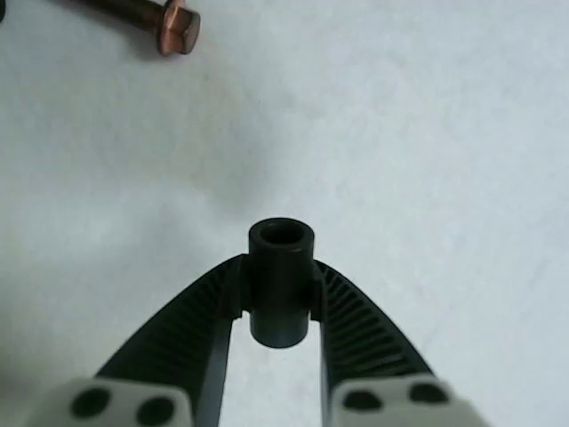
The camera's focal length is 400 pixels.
What is the longest measurement of the upright sleeve?
a: 2.5 cm
b: 4.2 cm
=> b
Can you estimate how wide the upright sleeve actually is? Give it in centimetres.
=> 2.0 cm.
What is the distance between the camera and the upright sleeve?
a: 11.1 cm
b: 21.4 cm
=> a
